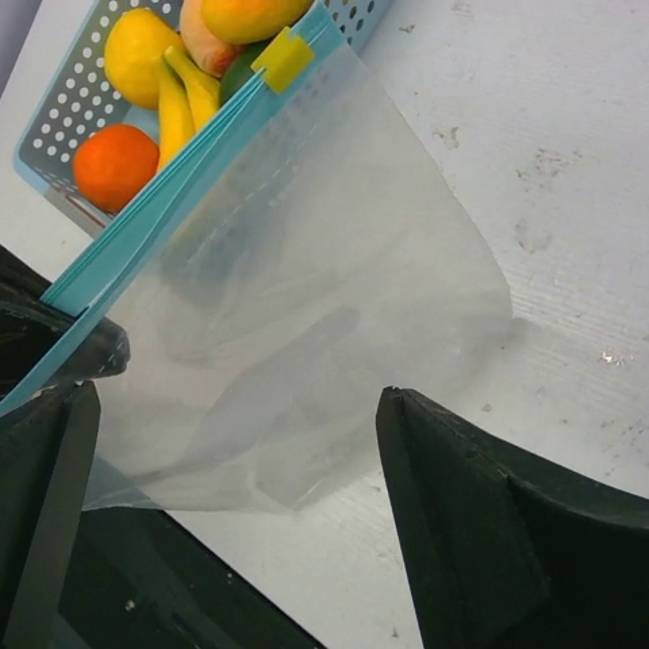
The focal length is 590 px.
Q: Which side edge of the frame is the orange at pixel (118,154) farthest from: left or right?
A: Right.
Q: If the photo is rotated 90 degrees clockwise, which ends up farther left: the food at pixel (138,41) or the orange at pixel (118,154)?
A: The orange.
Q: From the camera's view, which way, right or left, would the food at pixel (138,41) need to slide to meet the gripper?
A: Right.
